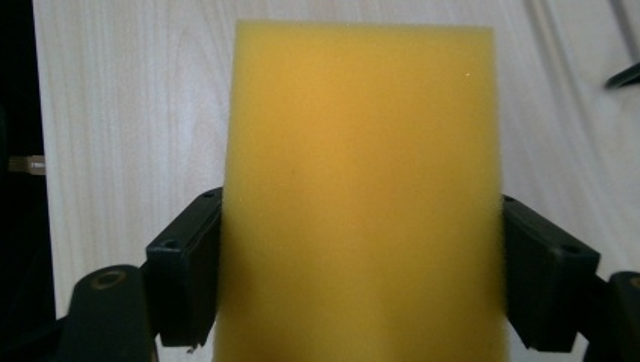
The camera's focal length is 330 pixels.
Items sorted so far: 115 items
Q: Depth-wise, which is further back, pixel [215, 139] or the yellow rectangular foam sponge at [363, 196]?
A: Pixel [215, 139].
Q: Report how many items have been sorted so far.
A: So far, 115 items have been sorted.
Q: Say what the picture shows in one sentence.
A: A black two-fingered gripper is positioned around a yellow foam block above a light wood-grain surface.
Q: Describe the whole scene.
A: A yellow rectangular block of foam, like a sponge, sits between two black gripper fingers. Behind it is a pale surface with a wood grain, with a dark area along the left edge. A small dark object pokes in at the upper right.
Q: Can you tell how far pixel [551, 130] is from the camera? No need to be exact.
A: Roughly 0.14 meters.
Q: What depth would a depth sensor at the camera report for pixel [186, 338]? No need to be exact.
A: Roughly 0.07 meters.
